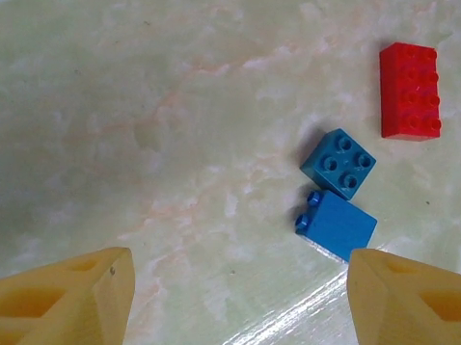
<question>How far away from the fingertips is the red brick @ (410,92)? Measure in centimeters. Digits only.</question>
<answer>19.8</answer>
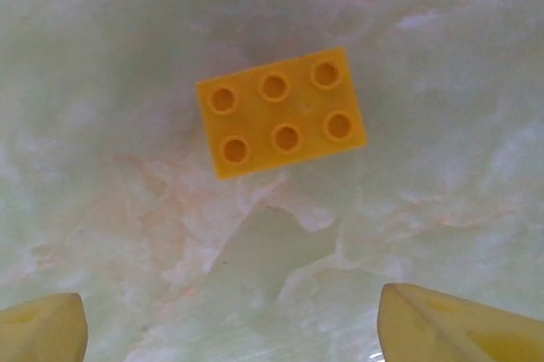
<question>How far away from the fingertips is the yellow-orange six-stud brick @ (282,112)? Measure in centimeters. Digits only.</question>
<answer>6.4</answer>
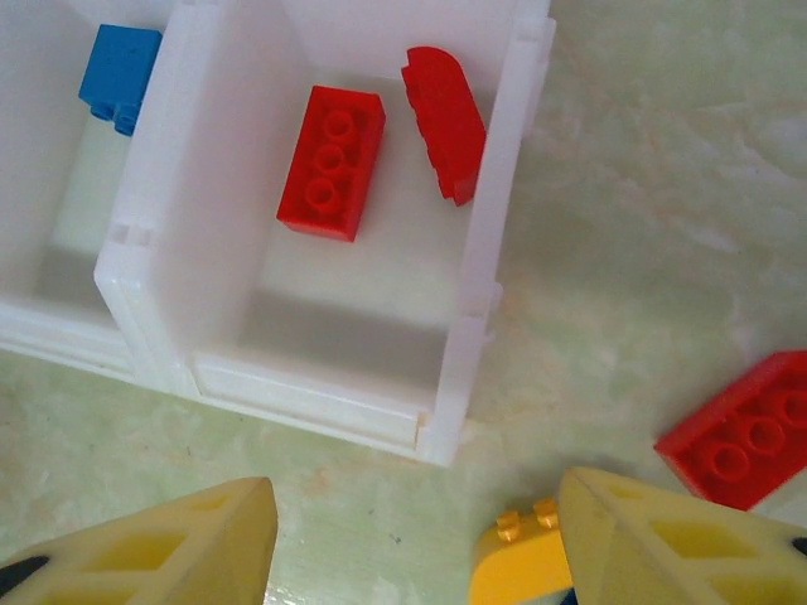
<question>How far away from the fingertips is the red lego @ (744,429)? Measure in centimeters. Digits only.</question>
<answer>15.3</answer>
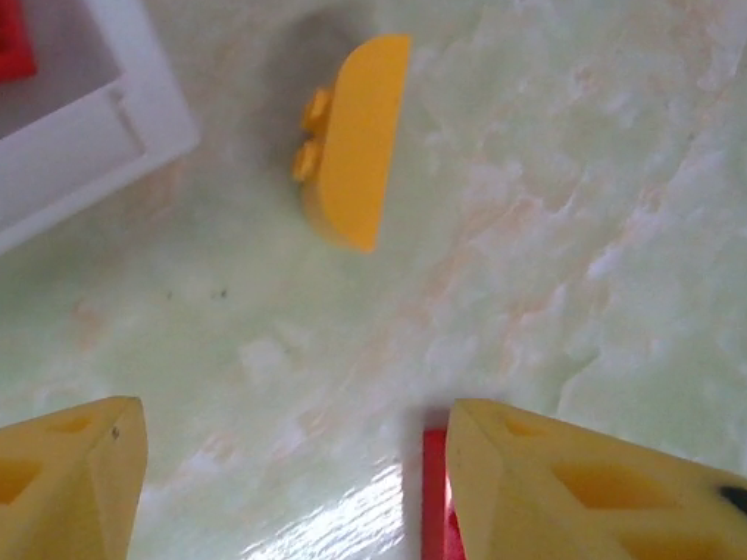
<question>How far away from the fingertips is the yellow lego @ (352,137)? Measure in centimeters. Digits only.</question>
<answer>8.5</answer>
